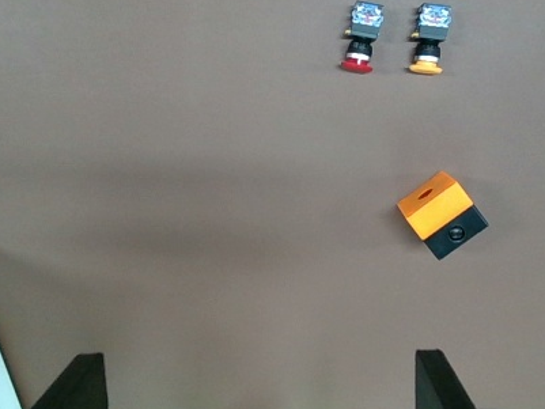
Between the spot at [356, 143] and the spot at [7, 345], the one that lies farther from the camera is the spot at [7, 345].
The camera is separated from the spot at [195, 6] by 630 mm.
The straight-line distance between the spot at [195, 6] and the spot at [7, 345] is 536 mm.
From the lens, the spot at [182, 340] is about 741 mm away.
